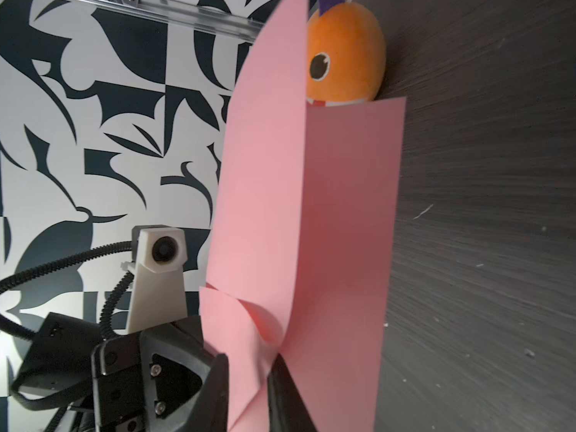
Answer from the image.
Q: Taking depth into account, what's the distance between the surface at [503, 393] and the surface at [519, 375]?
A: around 0.016 m
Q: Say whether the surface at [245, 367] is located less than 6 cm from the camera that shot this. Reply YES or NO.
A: NO
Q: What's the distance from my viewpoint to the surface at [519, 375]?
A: around 0.183 m
